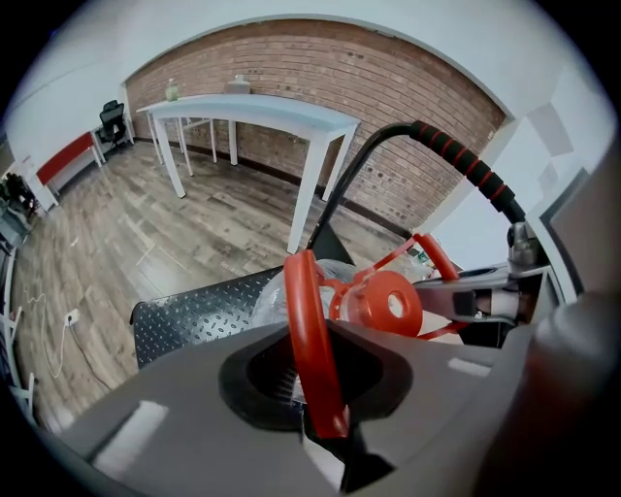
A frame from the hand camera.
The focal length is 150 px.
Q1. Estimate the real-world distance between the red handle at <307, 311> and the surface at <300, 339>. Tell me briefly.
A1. I'd say 1.5 centimeters.

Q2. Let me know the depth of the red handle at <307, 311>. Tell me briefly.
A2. That's 7.3 centimeters.

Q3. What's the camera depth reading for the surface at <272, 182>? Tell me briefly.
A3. Depth: 129.6 centimeters.

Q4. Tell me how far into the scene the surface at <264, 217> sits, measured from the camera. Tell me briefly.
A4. It's 103.1 centimeters away.

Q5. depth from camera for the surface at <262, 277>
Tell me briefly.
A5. That's 61.5 centimeters.

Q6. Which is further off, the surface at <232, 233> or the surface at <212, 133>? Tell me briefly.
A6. The surface at <212, 133> is the more distant one.

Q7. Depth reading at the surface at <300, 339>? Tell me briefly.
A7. Somewhere near 6.5 centimeters.

